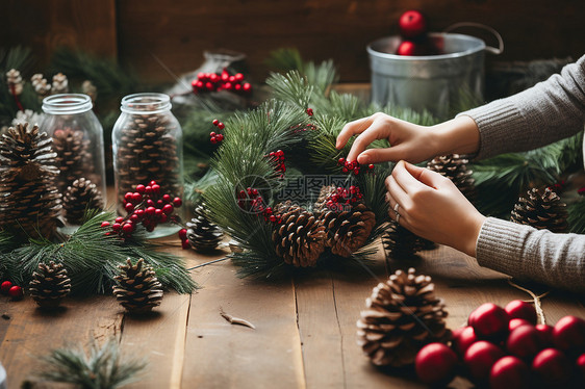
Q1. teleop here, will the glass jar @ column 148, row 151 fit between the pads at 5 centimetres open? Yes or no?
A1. no

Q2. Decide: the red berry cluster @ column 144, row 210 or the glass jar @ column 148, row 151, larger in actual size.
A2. the glass jar

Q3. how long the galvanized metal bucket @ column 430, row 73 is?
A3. 19 centimetres

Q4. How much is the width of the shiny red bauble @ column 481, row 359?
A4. 4 centimetres

